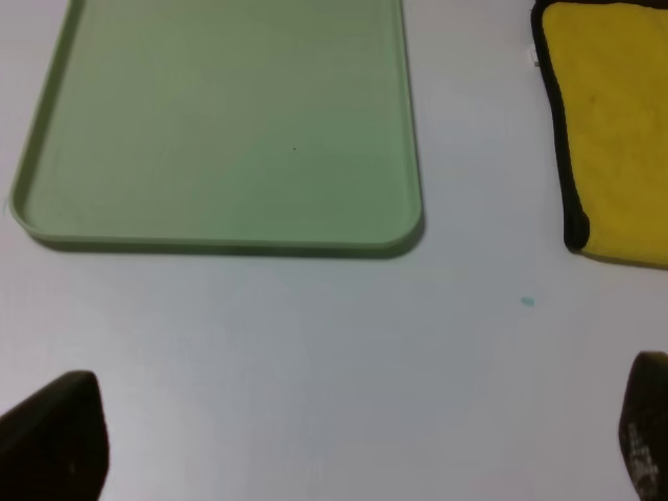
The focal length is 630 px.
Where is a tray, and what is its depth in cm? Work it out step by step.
Location: (219, 125)
Edge pixels: (31, 129), (413, 129)
Apparent span = 413 - 31 = 382 px
Physical span ≈ 26.5 cm
Distance = focal length * physical span / apparent span = 630 * 26.5 / 382 = 43.7 cm
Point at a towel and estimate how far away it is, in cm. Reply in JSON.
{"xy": [616, 115], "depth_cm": 49.1}
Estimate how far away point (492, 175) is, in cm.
45.6
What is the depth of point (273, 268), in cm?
40.2
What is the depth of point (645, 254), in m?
0.42
